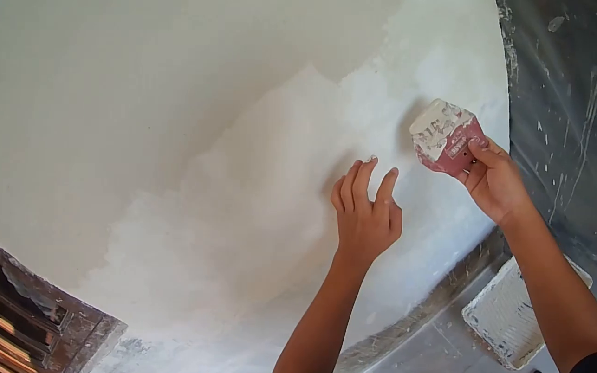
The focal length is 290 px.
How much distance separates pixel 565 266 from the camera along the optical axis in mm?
215

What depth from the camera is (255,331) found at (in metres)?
0.556

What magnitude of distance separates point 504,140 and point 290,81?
576 mm

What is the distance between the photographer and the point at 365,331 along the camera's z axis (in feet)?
2.673

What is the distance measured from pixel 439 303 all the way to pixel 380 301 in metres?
0.500

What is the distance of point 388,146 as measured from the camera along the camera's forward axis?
43.5 cm

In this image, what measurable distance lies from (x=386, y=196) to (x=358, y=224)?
60 mm

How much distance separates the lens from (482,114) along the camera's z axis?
49.0 centimetres

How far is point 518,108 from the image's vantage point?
48.5 centimetres

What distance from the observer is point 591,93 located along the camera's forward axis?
27.0 centimetres

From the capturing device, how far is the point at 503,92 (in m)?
0.474

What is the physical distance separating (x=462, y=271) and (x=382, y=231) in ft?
2.650

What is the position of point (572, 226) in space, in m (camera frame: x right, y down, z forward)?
(0.763, 0.124, 0.519)

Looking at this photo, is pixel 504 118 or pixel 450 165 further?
pixel 504 118

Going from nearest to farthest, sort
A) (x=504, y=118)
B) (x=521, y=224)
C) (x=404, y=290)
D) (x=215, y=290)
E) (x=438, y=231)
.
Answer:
1. (x=521, y=224)
2. (x=215, y=290)
3. (x=504, y=118)
4. (x=438, y=231)
5. (x=404, y=290)

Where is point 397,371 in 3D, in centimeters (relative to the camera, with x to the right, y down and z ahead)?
(42.4, 88.6, 108.7)

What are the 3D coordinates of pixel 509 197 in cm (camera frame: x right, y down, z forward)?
(25.0, 1.4, 27.2)

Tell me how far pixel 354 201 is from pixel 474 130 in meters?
0.192

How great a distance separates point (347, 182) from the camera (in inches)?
14.07

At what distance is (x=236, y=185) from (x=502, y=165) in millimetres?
338

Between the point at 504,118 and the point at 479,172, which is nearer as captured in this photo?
the point at 479,172

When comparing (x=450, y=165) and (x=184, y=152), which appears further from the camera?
(x=450, y=165)

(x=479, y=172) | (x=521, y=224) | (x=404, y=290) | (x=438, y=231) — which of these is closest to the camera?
(x=521, y=224)
